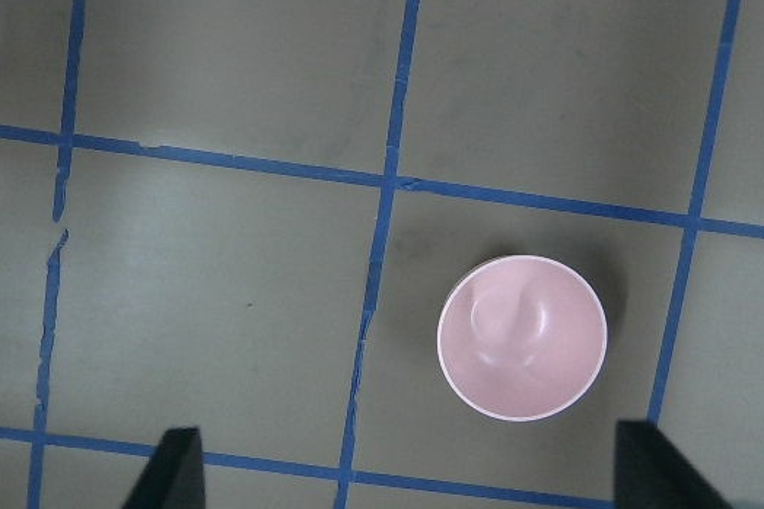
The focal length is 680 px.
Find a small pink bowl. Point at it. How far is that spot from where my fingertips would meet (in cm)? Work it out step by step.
Where the fingertips would meet: at (404, 440), depth ~ 16.0 cm
Small pink bowl: at (521, 343), depth ~ 52.7 cm
Forward = object depth - fingertip depth = 52.7 - 16.0 = 36.7 cm
Right of the fingertips ~ 11.8 cm
Down from the fingertips ~ 5.7 cm
Distance = sqrt(forward**2 + right**2 + down**2) = sqrt(36.7**2 + 11.8**2 + 5.7**2) = 39.0 cm
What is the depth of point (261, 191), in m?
0.514
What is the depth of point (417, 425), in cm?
54.1
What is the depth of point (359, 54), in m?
0.501
